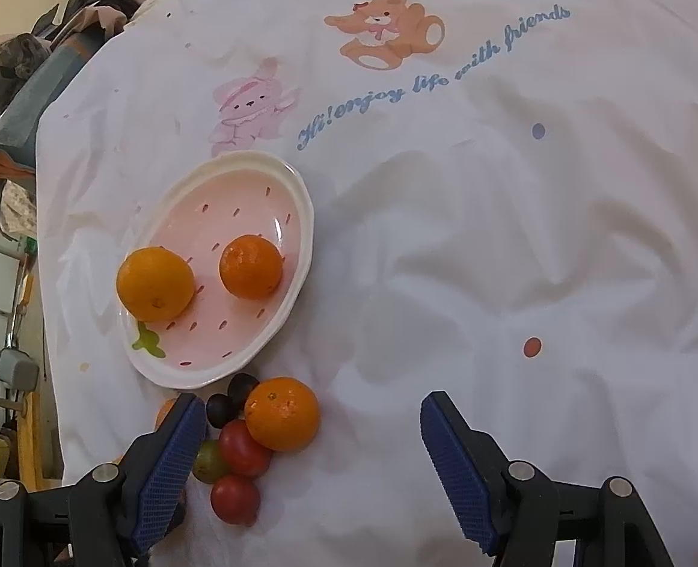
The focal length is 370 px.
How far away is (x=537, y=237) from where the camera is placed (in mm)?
187

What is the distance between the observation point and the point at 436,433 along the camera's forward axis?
102 mm

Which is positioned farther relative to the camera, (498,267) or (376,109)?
(376,109)

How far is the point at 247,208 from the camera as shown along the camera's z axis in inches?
11.81

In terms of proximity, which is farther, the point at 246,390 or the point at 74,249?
the point at 74,249

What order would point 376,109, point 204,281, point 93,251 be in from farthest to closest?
point 93,251, point 204,281, point 376,109

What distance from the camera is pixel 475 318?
18.8 cm

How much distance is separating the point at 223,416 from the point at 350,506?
0.103 meters

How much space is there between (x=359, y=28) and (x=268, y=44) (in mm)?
128

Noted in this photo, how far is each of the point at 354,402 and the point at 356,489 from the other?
1.92 inches

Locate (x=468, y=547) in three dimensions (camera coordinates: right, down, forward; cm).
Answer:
(5.7, 11.5, 12.8)

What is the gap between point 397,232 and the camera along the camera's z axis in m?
0.222

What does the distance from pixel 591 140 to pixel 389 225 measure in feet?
0.462

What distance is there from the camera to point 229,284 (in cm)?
24.1

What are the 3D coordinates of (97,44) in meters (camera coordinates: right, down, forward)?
(-0.615, -0.630, 0.635)

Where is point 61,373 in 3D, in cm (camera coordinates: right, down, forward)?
(-31.2, 9.6, 30.7)

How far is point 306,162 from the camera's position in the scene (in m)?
0.279

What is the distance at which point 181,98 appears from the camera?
1.329 ft

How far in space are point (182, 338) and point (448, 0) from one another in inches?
15.69

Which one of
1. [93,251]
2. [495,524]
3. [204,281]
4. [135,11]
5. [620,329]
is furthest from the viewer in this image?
[135,11]

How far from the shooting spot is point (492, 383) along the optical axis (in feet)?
0.551

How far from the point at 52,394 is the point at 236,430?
1686mm

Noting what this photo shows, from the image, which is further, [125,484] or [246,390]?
[246,390]
